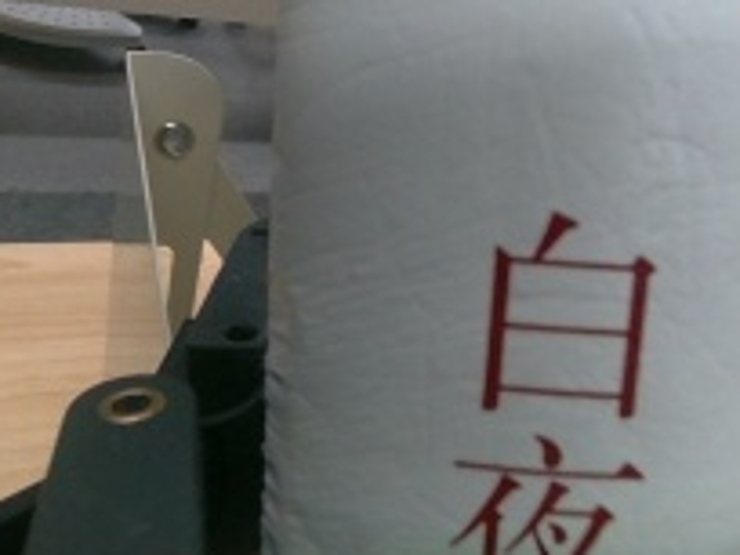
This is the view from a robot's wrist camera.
<question>Can the camera see the white book right now? Return a boolean.</question>
<answer>true</answer>
